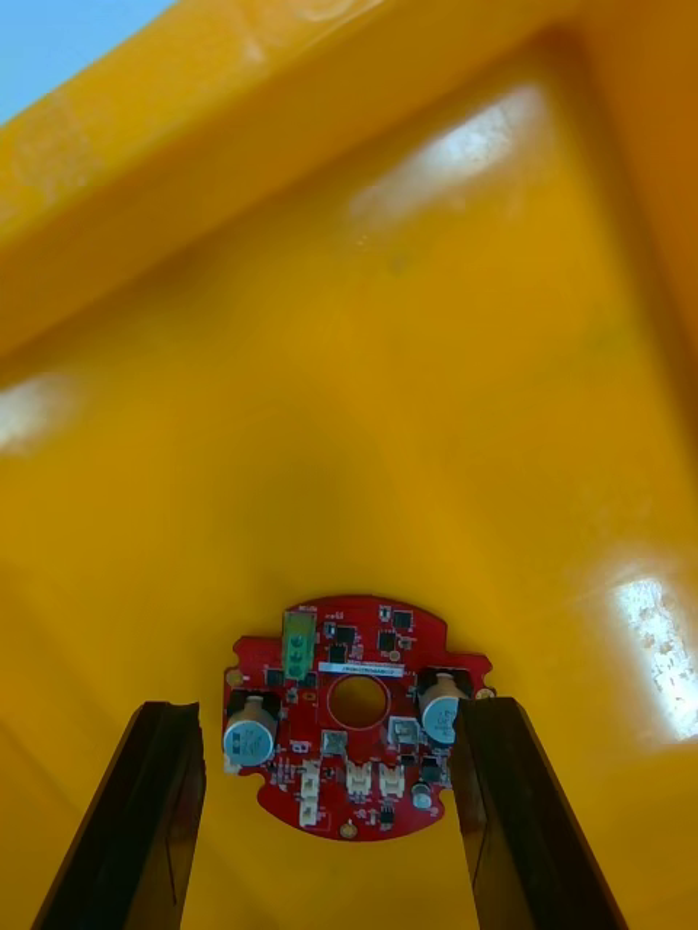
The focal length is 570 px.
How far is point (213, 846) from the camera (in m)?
0.23
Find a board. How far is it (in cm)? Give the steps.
Position in the image: (351, 715)
Edge pixels: (298, 827), (392, 600)
Size in pixels = sqrt((392 - 298)^2 + (827 - 600)^2) = 246 px
Actual size ≈ 8.4 cm
Depth = focal length * actual size / size in pixels = 570 * 8.4 / 246 = 19.5 cm
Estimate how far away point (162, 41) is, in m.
0.09
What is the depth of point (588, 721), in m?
0.20
